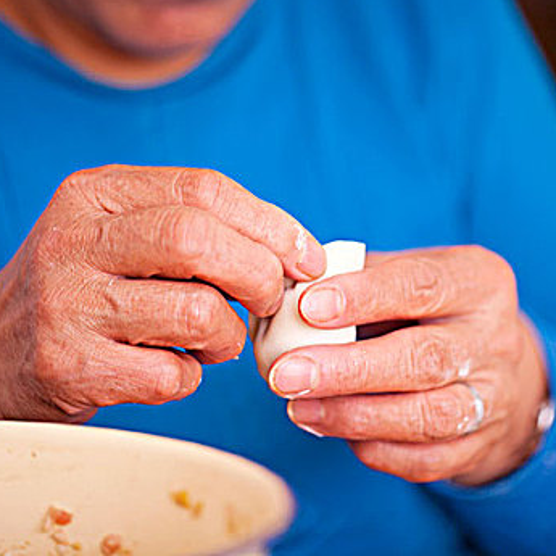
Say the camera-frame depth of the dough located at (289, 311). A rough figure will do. Approx. 420 mm
